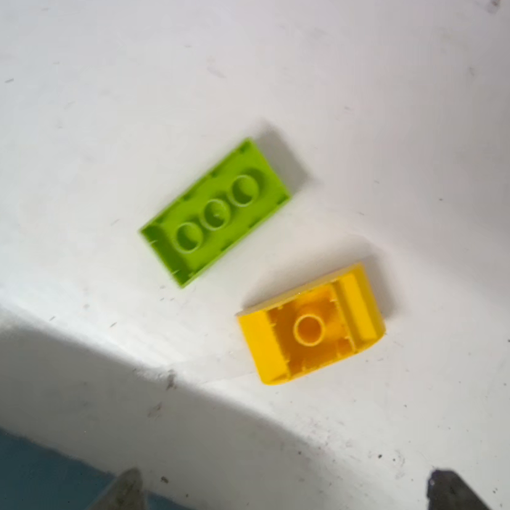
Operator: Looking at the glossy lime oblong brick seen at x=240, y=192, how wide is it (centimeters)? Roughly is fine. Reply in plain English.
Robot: Width-wise, the glossy lime oblong brick seen at x=240, y=192 comes in at 3 centimeters.
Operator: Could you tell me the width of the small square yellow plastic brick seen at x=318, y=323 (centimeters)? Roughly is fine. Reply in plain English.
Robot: The small square yellow plastic brick seen at x=318, y=323 has a width of 3 centimeters.
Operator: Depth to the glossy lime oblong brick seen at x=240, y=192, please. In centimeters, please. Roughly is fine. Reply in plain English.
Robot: From the viewpoint of this photo, the glossy lime oblong brick seen at x=240, y=192 is 19 centimeters away.
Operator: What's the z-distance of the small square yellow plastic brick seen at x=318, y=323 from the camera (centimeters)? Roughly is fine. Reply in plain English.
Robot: The distance between the lens and the small square yellow plastic brick seen at x=318, y=323 is 18 centimeters.
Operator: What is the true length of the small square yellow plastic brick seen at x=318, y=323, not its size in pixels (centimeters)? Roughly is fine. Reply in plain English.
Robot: At its longest, the small square yellow plastic brick seen at x=318, y=323 measures roughly 6 centimeters.
